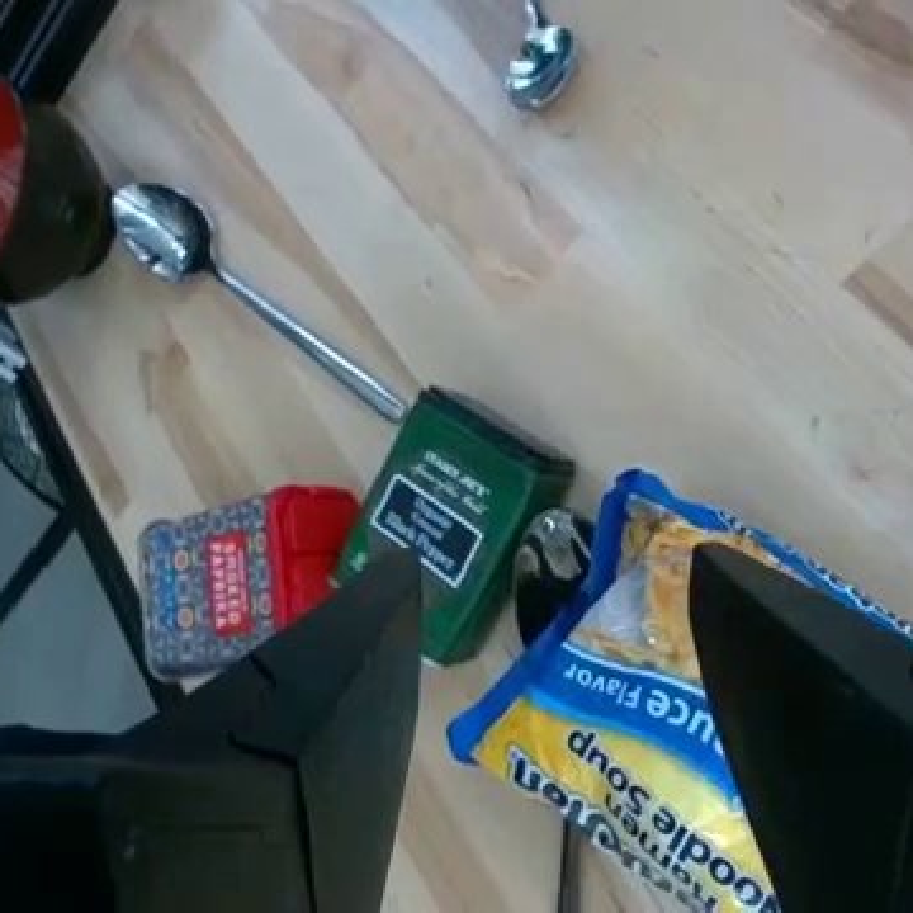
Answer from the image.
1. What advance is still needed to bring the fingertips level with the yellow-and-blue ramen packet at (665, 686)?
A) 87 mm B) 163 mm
A) 87 mm
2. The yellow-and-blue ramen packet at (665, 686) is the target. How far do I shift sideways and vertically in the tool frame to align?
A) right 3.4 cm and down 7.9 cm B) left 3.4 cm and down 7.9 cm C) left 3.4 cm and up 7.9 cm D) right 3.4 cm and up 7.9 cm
A) right 3.4 cm and down 7.9 cm
